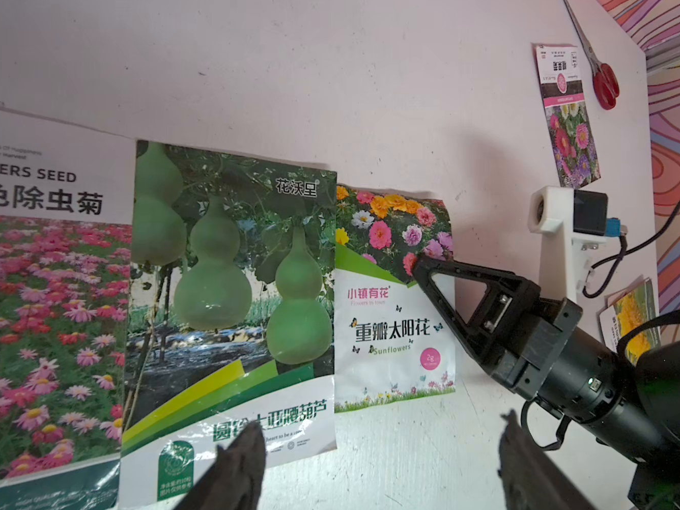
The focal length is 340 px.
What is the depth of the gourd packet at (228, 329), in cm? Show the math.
Real span ≈ 11.1 cm
Edge pixels: (129, 324), (331, 335)
Apparent span = √((331 − 129)² + (335 − 324)²) = 202 px
Distance from the camera = focal length × real span ÷ apparent span = 340 × 11.1 ÷ 202 = 18.7 cm
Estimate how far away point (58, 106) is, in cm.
16.3
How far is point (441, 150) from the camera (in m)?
0.307
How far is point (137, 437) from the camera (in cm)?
16.9
